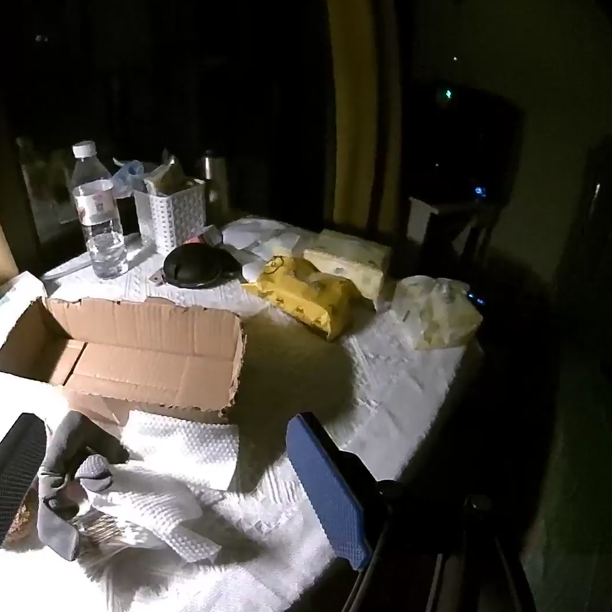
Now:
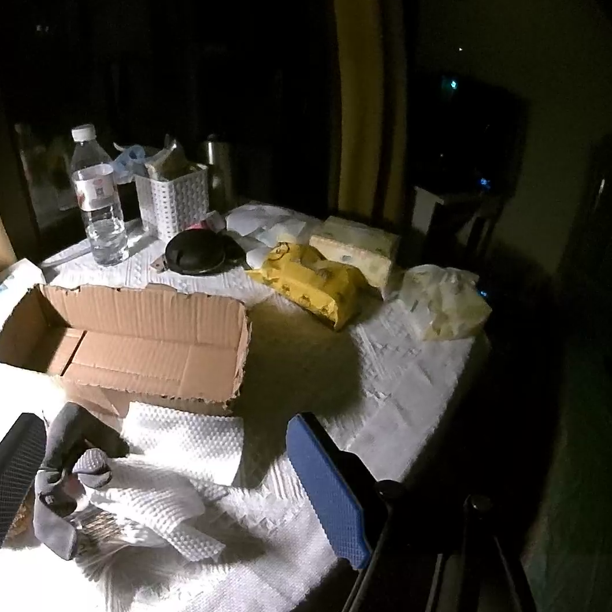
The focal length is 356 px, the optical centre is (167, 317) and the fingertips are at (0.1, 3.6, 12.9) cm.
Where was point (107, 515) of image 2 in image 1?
[108, 518]
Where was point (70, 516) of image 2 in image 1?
[72, 519]
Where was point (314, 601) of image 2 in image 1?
[308, 601]
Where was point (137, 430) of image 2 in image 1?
[137, 438]
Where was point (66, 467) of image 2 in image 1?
[69, 472]
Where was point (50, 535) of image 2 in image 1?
[53, 537]
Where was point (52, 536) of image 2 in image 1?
[55, 538]
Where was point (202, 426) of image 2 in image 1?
[199, 433]
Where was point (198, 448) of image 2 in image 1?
[195, 455]
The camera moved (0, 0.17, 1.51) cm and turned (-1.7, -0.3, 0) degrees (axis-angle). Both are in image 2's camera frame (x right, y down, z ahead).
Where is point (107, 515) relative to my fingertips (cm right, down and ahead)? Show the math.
In image 1: (108, 518)
Lens distortion: too large to triangulate
Depth by eye ≈ 24.4 cm
Right of the camera ≈ -4.7 cm
Down from the camera ≈ 15.4 cm
From the fingertips = (right, down, depth) − fingertips = (-4.7, 15.4, 24.4) − (0.1, 3.6, 12.9) = (-4.8, 11.8, 11.5) cm
Would closing now pinch that exact spot? no
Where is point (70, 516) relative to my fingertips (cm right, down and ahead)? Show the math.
In image 1: (72, 519)
Lens distortion: too large to triangulate
Depth by eye ≈ 24.2 cm
Right of the camera ≈ -7.7 cm
Down from the camera ≈ 15.7 cm
From the fingertips = (right, down, depth) − fingertips = (-7.7, 15.7, 24.2) − (0.1, 3.6, 12.9) = (-7.8, 12.1, 11.3) cm
Would closing now pinch that exact spot? no
